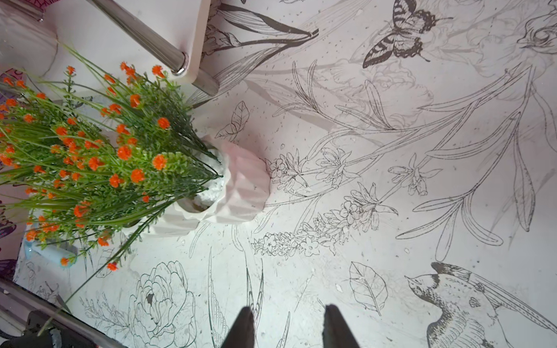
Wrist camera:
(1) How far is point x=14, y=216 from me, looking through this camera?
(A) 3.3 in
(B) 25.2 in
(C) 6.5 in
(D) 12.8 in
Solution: B
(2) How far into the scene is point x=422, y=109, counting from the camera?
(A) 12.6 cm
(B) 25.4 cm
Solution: B
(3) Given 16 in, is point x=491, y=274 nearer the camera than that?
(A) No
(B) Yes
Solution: B
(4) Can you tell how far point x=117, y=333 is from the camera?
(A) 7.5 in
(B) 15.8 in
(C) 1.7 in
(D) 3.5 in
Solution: B
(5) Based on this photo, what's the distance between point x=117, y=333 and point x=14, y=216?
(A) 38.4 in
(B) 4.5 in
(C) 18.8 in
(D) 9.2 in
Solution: C
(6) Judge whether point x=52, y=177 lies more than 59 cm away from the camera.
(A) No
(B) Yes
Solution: A
